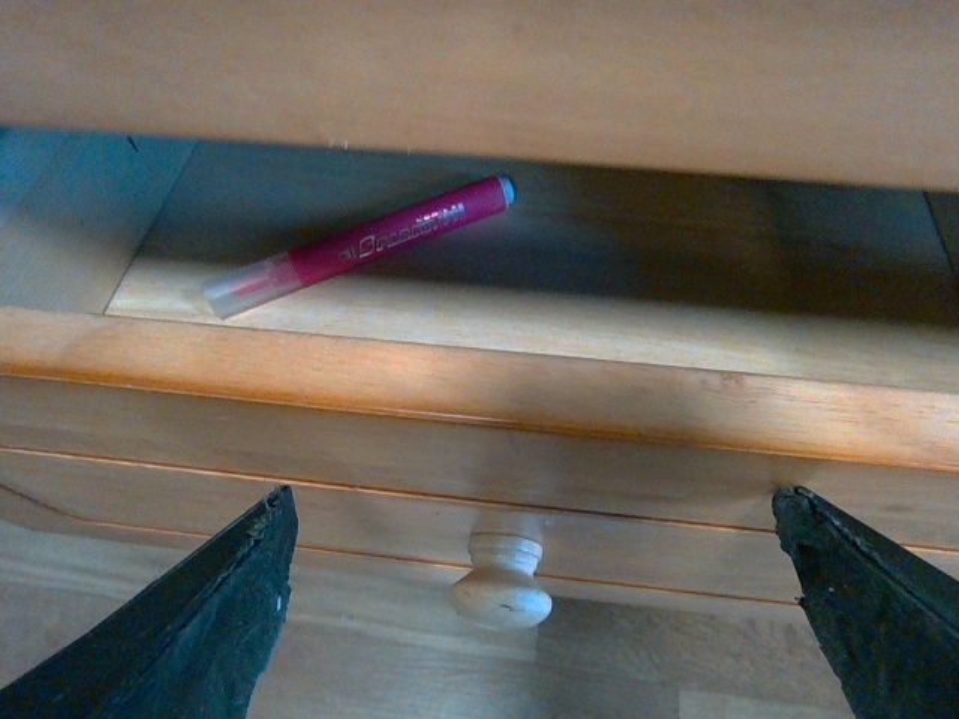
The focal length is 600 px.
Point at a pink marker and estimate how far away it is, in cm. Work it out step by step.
Location: (358, 246)
Endpoints: (209, 302), (513, 185)
Apparent size = √((513 - 209)² + (302 - 185)²) = 326 px
Real size ≈ 12.6 cm
Depth = focal length × real size / apparent size = 600 × 12.6 / 326 = 23.2 cm
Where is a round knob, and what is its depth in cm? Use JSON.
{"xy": [504, 577], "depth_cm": 12.8}
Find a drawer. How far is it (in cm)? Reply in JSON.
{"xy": [480, 391], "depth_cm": 8.9}
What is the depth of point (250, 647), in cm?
8.4
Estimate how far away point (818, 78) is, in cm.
9.5
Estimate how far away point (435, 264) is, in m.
0.237
